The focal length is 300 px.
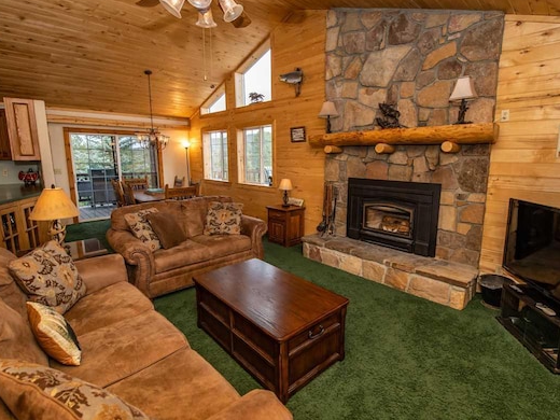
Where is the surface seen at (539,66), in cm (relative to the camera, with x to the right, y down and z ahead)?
(230, -127, 250)

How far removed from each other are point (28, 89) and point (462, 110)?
6.64 meters

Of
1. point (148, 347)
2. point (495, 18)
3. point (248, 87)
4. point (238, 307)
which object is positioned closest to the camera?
point (148, 347)

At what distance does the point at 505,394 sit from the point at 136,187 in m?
6.66

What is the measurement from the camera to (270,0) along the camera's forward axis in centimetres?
413

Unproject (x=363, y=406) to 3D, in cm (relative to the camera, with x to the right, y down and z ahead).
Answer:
(49, 114, 173)

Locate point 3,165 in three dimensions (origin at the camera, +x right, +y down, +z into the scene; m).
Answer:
(-4.56, -0.75, 5.19)

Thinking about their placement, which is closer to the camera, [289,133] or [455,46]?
[455,46]

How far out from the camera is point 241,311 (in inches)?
76.2

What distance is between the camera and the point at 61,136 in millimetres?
6275

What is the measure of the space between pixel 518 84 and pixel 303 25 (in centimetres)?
315

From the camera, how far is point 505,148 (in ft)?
9.06

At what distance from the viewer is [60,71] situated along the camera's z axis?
4.98 metres

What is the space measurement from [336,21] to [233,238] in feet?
10.8

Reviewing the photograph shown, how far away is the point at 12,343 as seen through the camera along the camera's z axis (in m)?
1.31

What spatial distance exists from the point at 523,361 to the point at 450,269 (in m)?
1.03

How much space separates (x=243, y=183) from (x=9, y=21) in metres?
3.95

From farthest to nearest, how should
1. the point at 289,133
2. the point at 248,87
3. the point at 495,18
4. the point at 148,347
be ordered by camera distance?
the point at 248,87
the point at 289,133
the point at 495,18
the point at 148,347

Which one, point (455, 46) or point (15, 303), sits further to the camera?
point (455, 46)

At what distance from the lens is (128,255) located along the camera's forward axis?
2.84m

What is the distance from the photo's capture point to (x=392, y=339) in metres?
2.33

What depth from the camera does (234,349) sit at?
2118mm
